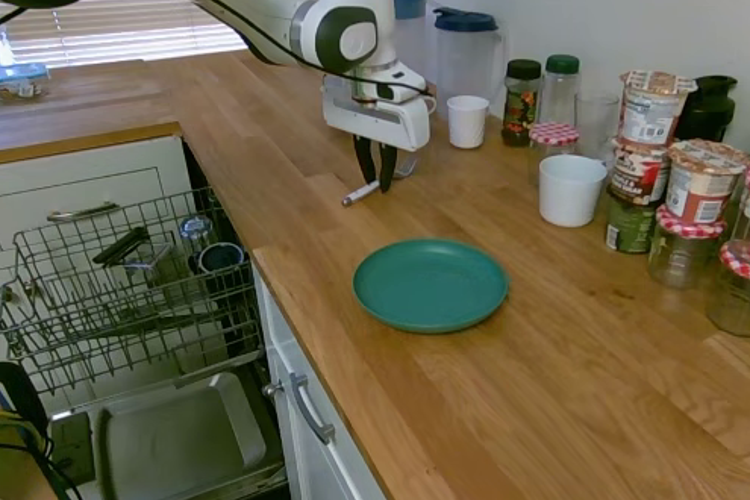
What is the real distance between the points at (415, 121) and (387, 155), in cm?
9.5
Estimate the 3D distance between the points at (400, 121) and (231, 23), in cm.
26.6
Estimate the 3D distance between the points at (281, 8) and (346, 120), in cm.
21.7
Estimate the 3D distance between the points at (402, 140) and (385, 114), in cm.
4.7
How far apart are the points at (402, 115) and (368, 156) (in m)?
0.146
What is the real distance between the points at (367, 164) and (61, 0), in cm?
57.7
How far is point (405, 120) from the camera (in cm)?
85.6
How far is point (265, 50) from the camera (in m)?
0.805
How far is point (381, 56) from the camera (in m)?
0.841
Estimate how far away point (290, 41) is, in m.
0.766
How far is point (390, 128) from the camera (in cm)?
89.2
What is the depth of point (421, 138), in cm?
88.1
